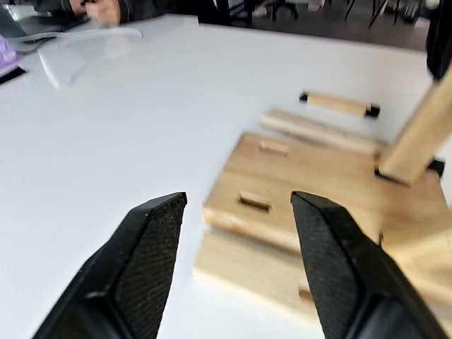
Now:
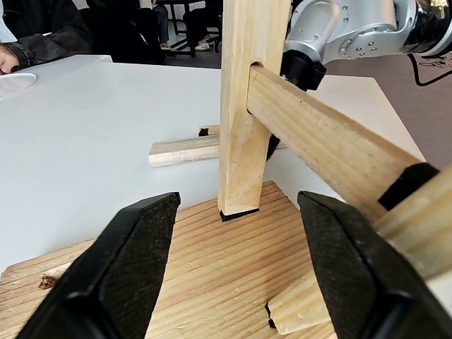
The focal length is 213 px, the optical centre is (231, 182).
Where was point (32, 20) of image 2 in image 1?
out of view
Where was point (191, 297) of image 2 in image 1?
hidden
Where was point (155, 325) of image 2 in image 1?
hidden
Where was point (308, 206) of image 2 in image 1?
on the gripper
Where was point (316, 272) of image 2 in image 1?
on the gripper
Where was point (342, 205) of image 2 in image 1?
on the gripper
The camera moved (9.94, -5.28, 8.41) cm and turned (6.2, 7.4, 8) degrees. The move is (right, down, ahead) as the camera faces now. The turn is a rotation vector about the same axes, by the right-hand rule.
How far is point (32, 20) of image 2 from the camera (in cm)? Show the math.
Same point in image 1: out of view, so can't triangulate
Depth: about 65.5 cm
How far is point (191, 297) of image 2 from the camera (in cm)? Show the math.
Same point in image 1: hidden, so can't triangulate
Depth: about 15.0 cm
